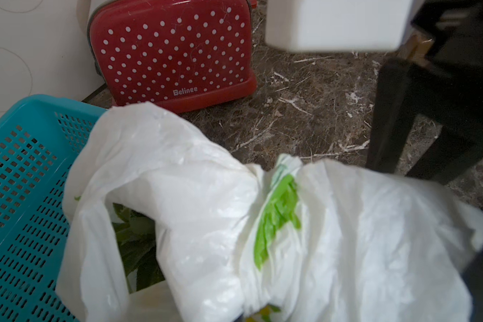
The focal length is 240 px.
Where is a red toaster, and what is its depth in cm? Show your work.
Pixel: (168, 35)
Edges: (87, 30), (251, 29)
Apparent size = sqrt((251 - 87)**2 + (30 - 29)**2) = 164 px
Actual size ~ 23.7 cm
Distance = focal length * actual size / apparent size = 240 * 23.7 / 164 = 34.7 cm
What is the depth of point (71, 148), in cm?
41.8
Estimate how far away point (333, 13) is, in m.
0.055
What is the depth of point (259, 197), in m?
0.089
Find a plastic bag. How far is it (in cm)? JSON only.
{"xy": [328, 249], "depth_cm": 7.7}
